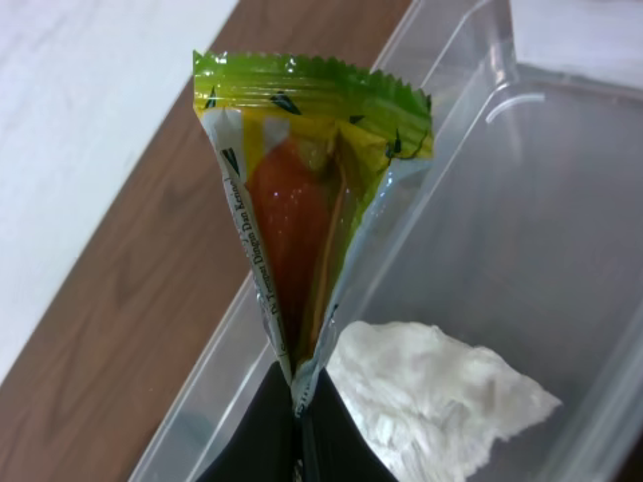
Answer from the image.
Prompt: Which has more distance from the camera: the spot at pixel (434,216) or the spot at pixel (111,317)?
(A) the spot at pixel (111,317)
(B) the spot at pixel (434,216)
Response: A

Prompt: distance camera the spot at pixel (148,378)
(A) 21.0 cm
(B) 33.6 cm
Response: B

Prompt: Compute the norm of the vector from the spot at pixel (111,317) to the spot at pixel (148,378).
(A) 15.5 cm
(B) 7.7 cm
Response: B

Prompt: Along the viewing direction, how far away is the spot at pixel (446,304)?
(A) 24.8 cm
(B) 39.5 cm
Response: A

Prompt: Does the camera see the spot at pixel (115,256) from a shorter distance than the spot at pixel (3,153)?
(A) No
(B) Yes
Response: A

